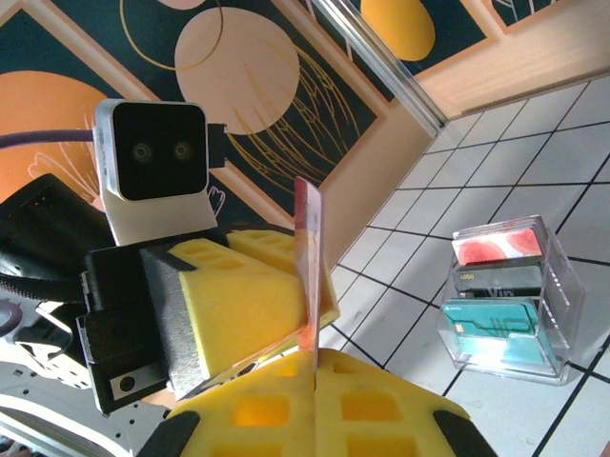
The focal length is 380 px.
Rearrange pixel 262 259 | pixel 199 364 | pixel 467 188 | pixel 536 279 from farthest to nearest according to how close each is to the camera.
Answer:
pixel 467 188
pixel 536 279
pixel 262 259
pixel 199 364

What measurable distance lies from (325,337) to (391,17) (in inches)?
24.66

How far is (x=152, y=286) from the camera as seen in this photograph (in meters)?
0.140

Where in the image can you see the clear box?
(499, 300)

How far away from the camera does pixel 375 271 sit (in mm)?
634

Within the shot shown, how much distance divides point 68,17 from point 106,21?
6.1 centimetres

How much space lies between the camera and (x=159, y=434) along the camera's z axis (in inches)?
2.27

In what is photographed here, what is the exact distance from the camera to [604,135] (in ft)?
1.444

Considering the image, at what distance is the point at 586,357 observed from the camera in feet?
0.977

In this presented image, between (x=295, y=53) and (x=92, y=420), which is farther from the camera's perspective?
(x=295, y=53)

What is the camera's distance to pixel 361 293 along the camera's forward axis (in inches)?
24.35

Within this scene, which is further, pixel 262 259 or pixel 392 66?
pixel 392 66

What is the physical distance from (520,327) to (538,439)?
0.084 m

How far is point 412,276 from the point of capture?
54.4 centimetres

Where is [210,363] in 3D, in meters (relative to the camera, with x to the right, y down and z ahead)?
(-0.027, 0.038, 0.108)

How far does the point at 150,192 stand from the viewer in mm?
168

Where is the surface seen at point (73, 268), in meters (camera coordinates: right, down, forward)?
(-0.127, 0.020, 0.205)

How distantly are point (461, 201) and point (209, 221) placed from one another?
1.591ft
